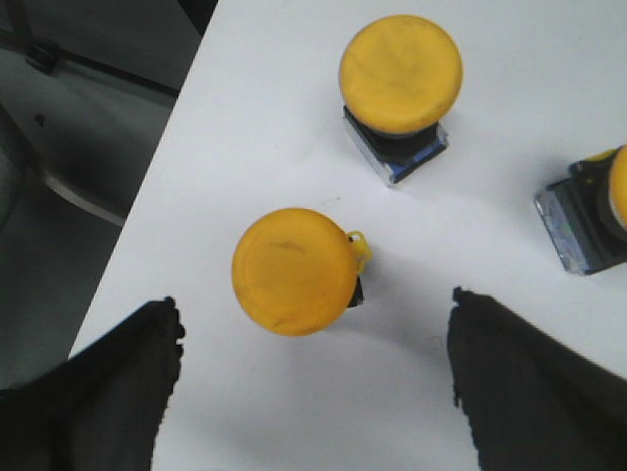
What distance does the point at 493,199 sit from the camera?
0.222m

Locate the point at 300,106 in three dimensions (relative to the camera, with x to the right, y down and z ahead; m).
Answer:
(-0.006, -0.061, 0.237)

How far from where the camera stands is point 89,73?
3.546ft

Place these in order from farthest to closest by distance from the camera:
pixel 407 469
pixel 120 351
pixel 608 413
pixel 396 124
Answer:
pixel 407 469 → pixel 396 124 → pixel 120 351 → pixel 608 413

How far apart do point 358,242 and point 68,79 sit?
1.095 metres

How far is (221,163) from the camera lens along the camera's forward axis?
0.238m

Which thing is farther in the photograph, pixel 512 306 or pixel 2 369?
pixel 2 369

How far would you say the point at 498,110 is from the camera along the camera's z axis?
8.92 inches

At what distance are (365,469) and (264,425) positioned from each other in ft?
0.148

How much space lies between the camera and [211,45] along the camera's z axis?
246 millimetres

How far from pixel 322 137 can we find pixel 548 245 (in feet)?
0.355

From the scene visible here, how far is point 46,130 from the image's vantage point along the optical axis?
3.541 feet

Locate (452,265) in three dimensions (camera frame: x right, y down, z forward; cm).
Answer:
(6.0, 1.3, 22.1)

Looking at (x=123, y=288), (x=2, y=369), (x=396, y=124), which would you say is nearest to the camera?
(x=396, y=124)

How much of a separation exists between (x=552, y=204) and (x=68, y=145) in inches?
42.20

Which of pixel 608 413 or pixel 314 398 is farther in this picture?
pixel 314 398

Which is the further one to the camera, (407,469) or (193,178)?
(193,178)

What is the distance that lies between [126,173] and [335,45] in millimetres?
901

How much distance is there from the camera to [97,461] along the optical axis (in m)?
0.080

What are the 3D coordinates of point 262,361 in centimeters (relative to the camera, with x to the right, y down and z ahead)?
(-2.2, 5.5, 22.5)

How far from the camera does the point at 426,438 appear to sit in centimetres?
21.4

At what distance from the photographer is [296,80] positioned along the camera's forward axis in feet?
0.783

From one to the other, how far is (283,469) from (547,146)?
6.98 inches
